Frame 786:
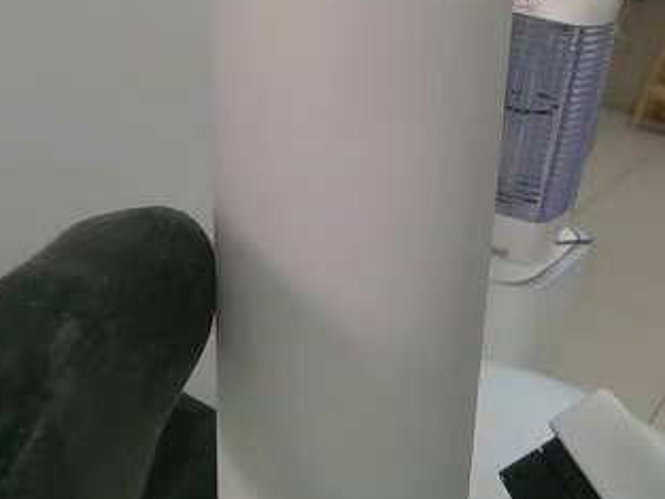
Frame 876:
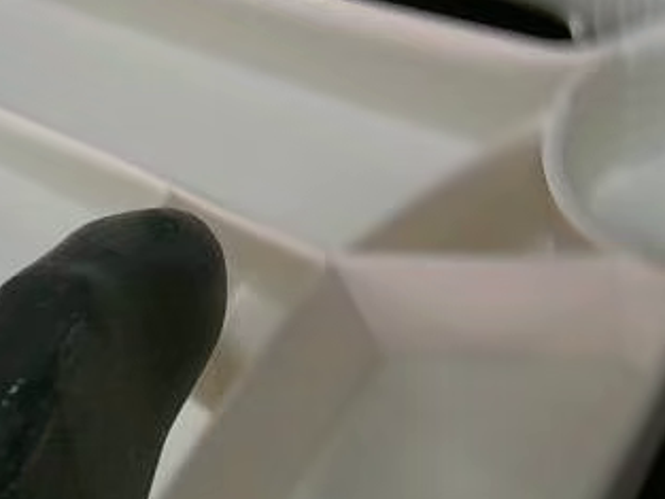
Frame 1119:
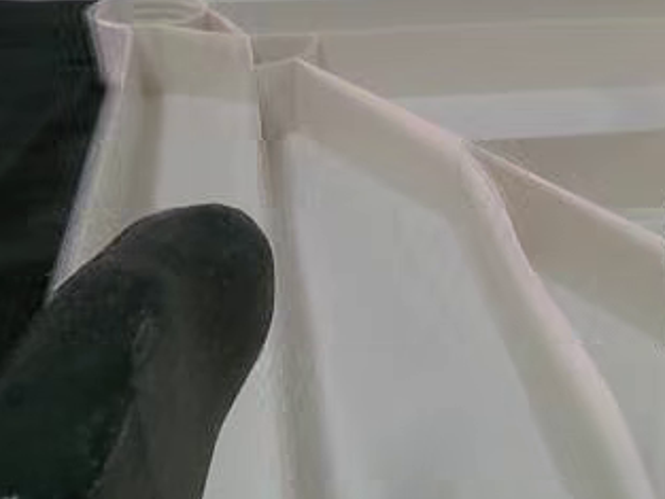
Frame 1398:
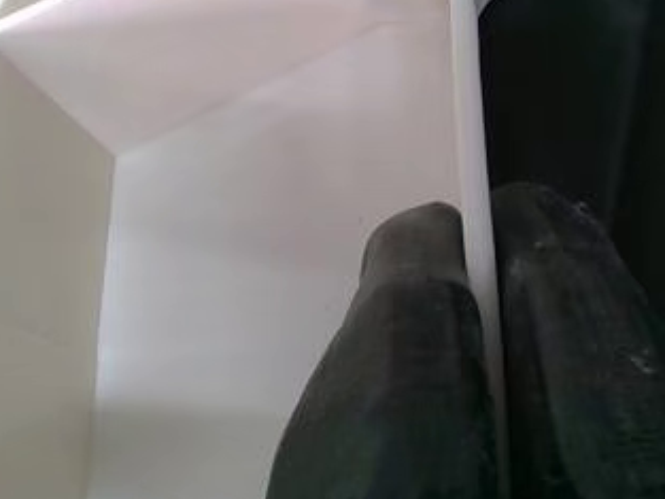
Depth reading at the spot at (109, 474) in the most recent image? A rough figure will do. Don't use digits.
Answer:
One hundred twenty-three millimetres.
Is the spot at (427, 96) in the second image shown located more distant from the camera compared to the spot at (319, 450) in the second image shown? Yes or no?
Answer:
Yes.
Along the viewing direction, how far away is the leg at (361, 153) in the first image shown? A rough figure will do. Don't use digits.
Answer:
Eighty-nine millimetres.
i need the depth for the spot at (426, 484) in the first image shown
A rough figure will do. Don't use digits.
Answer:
One hundred four millimetres.
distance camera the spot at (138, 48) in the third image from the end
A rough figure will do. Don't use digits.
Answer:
Two hundred twenty-eight millimetres.
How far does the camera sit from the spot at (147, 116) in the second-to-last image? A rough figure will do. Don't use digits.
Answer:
Three hundred forty-eight millimetres.
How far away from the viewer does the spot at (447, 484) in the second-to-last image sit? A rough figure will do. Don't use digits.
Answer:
One hundred ninety-five millimetres.
